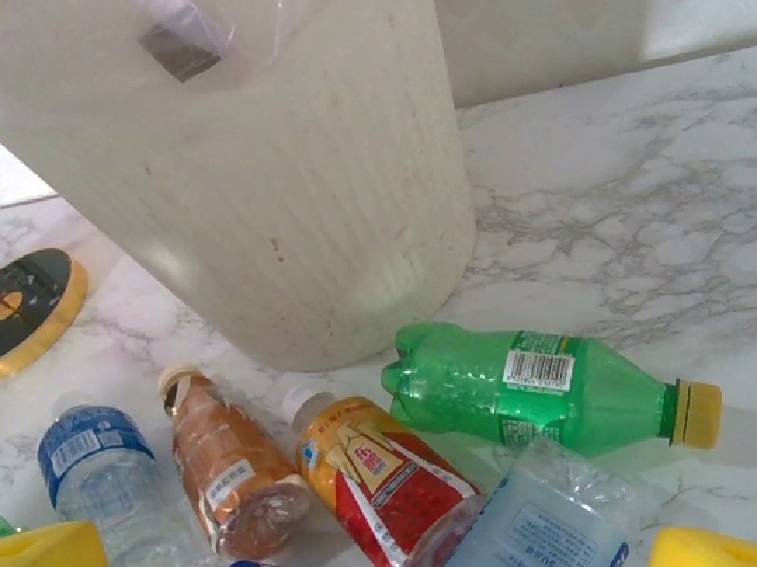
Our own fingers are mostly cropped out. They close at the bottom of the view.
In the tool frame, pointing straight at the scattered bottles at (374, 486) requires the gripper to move down.
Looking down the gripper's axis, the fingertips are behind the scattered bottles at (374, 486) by 13.7 cm.
